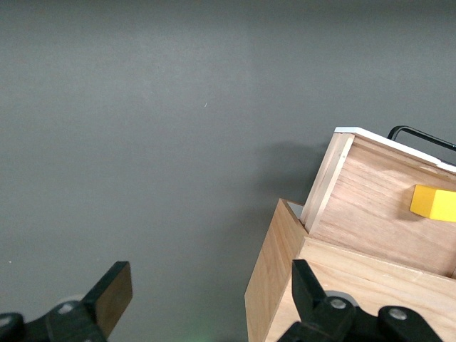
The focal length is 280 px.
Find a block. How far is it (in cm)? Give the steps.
Position in the image: (433, 204)
Endpoints: (432, 218), (438, 189)
Apparent span = sqrt((438 - 432)^2 + (218 - 189)^2) = 30 px
Actual span ≈ 4.9 cm
Distance from the camera = focal length * actual span / apparent span = 280 * 4.9 / 30 = 45.7 cm
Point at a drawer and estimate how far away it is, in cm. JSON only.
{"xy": [371, 199], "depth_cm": 48.7}
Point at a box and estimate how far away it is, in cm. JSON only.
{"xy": [275, 278], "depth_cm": 47.8}
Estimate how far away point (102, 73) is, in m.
0.55
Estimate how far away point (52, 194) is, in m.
0.61
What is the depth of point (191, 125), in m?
0.58
